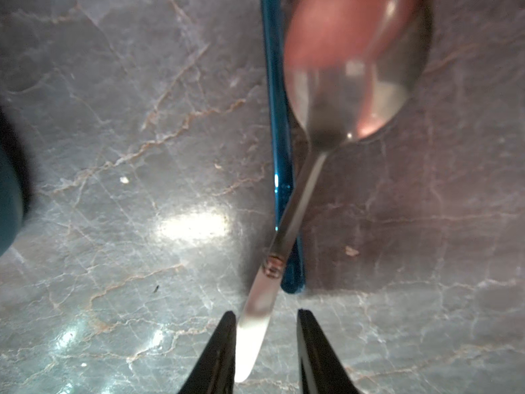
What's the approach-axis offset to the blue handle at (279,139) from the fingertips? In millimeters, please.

16mm

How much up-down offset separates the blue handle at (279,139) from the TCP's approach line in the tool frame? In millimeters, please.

Up by 69mm

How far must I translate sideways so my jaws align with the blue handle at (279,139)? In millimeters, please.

Right by 4mm

